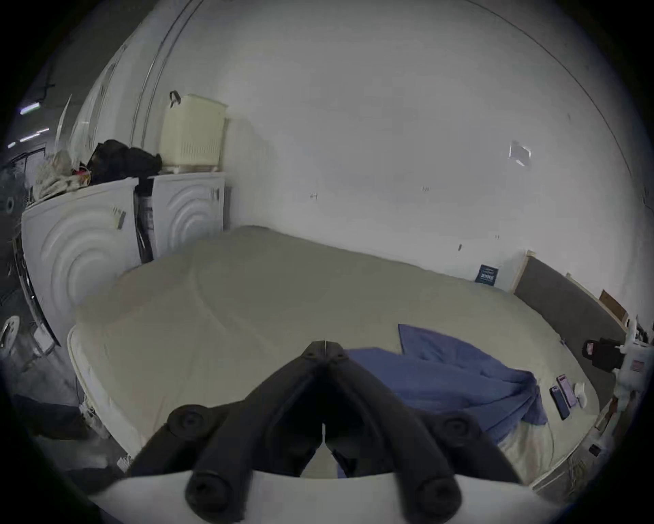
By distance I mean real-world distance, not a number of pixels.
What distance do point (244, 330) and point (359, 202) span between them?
3.064ft

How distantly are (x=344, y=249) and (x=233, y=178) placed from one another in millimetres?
930

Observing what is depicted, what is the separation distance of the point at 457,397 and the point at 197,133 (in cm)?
158.6

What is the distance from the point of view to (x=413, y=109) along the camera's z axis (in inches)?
32.29

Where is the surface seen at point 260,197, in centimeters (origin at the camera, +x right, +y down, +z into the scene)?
(-44.8, -44.0, 120.4)

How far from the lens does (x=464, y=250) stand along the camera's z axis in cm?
104.9

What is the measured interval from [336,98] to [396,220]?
0.84 m

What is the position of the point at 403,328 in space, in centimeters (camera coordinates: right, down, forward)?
(22.4, 19.1, 52.0)

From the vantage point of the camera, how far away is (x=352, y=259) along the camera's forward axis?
3.307ft

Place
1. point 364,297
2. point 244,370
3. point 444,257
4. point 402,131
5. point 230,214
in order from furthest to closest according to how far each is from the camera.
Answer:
point 230,214 → point 444,257 → point 402,131 → point 364,297 → point 244,370

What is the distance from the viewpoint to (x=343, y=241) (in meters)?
1.19

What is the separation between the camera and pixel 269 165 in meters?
1.12

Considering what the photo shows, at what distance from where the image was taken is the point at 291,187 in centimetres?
114.1

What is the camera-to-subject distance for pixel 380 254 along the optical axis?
3.842 feet

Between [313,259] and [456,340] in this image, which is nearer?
[456,340]

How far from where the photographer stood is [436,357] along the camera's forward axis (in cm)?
41.3

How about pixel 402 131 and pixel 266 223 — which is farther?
pixel 266 223

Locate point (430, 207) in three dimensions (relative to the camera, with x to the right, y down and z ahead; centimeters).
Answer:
(61.2, -32.5, 101.3)

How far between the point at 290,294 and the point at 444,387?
489 mm

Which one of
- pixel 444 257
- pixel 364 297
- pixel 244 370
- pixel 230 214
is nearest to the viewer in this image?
pixel 244 370

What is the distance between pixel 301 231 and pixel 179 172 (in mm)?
855

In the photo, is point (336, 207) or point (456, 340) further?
point (336, 207)

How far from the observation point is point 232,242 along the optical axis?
2.918 ft
